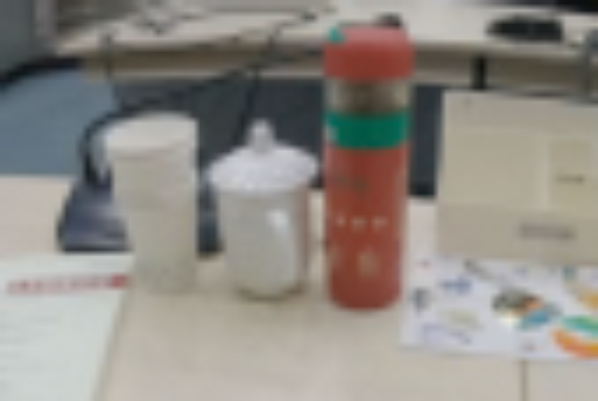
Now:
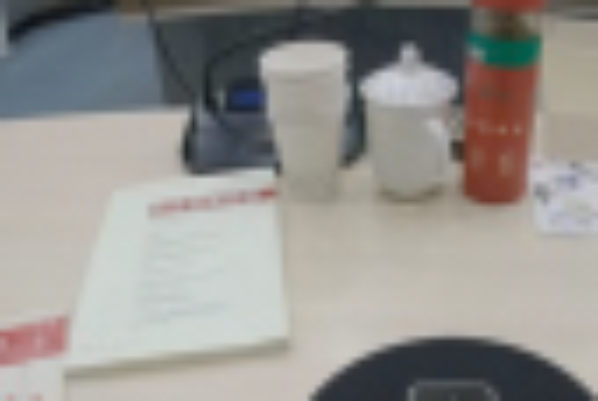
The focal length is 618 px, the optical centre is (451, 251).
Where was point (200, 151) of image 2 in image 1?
[73, 227]
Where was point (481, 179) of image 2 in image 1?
[343, 280]
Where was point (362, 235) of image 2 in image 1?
[198, 338]
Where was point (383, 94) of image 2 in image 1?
[225, 178]
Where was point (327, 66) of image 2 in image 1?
[170, 143]
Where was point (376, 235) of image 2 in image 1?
[213, 339]
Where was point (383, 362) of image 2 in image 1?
out of view
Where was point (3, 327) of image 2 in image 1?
out of view
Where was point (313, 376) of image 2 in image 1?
out of view
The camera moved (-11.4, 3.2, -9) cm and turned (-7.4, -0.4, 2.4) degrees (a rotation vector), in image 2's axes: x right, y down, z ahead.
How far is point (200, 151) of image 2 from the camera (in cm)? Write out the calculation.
Same point in image 1: (73, 227)
Lens distortion: too large to triangulate
Depth by eye ~ 63.8 cm
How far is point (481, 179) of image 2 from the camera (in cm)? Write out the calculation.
Same point in image 1: (343, 280)
Lens distortion: small
Corrected for the turn = (343, 280) rotated by (7.4, 0.4, -2.4) degrees = (347, 205)
Parallax in x = 347 - 481 = -134 px
Pixels from centre = 347 - 451 = -104 px
Depth = (focal length * move right - pixels from centre * move ahead) / parallax = (618 * (-11.4) - (-104) * (-9)) / (-134) = (-7045.2 - 936) / (-134) = -7981.2 / (-134) = 59.6 cm
